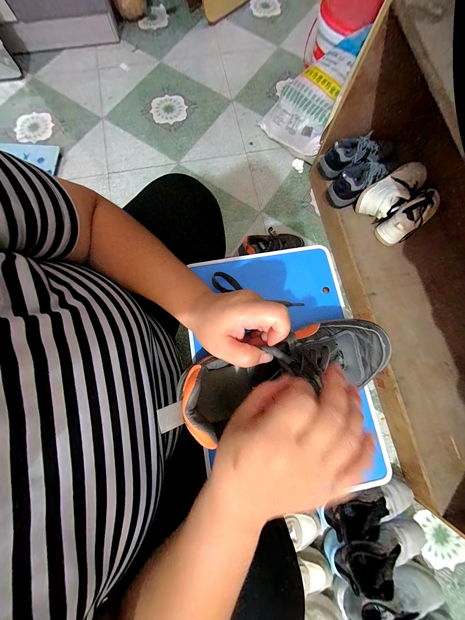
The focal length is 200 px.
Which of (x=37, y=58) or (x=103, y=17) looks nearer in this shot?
(x=103, y=17)

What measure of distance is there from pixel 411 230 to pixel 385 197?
0.14 meters

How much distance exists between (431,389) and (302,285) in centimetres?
64.5

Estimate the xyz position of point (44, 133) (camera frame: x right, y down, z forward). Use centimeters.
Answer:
(-85.9, -80.4, 91.2)

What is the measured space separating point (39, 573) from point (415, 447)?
2.768 ft

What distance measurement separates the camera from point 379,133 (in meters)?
0.70

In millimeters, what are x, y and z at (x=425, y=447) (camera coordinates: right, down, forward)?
(561, 402, 582)

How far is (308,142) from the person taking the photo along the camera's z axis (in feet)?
2.50

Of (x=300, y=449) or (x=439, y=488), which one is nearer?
(x=300, y=449)

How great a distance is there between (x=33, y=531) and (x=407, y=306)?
0.91 m

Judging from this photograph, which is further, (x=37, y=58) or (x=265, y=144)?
(x=37, y=58)

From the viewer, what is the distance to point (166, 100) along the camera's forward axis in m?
0.94

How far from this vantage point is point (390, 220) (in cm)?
65.2

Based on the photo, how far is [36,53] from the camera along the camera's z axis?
1008 mm

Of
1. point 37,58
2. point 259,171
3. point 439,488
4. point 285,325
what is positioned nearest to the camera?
point 285,325

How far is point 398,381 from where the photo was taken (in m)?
0.61

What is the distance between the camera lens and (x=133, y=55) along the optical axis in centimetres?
95.6

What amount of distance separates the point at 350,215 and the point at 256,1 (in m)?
1.37

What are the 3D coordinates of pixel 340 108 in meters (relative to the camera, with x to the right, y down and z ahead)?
(0.341, -0.636, 0.631)

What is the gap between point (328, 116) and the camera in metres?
0.69

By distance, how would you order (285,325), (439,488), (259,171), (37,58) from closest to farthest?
(285,325)
(439,488)
(259,171)
(37,58)

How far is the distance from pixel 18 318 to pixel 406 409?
867 mm

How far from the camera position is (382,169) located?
0.66m
